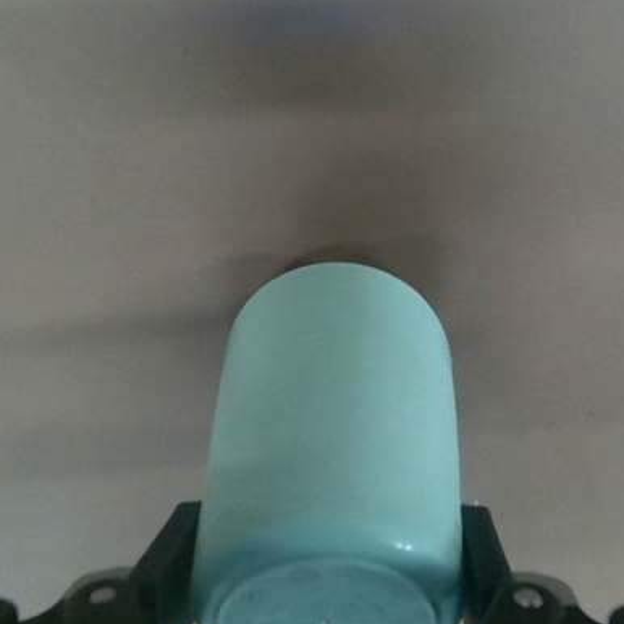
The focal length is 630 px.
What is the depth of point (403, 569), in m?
0.118
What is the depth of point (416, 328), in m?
0.168
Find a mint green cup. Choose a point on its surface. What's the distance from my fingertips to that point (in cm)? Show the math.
Where the fingertips would meet: at (337, 535), depth ≈ 16.4 cm
Mint green cup: at (327, 579), depth ≈ 11.9 cm
Ahead = object depth - fingertip depth = 11.9 - 16.4 = -4.5 cm
Right of the fingertips ≈ 0.1 cm
Down from the fingertips ≈ -0.8 cm
Straight-line distance = √(ahead² + right² + down²) = √((-4.5)² + 0.1² + (-0.8)²) = 4.6 cm
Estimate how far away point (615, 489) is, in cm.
25.3
